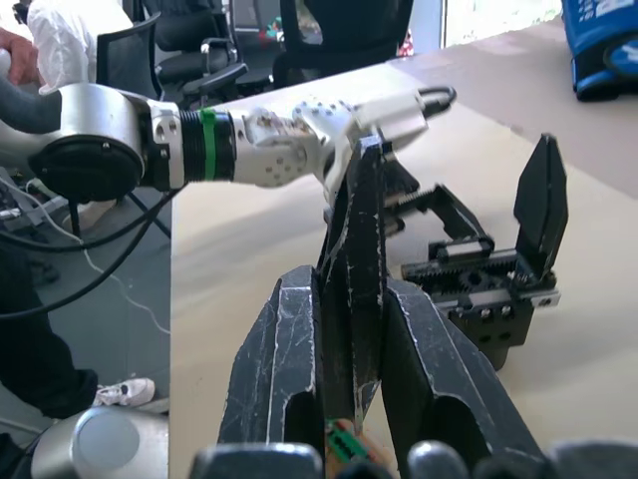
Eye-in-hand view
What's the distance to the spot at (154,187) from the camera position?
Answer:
Approx. 0.307 meters
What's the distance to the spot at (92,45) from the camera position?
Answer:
Approx. 1.316 meters
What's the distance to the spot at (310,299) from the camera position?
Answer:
Approx. 0.075 meters
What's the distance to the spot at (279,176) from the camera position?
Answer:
Approx. 0.321 meters
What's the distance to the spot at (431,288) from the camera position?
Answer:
Approx. 0.213 meters
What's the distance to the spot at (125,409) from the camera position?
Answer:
Approx. 0.390 meters
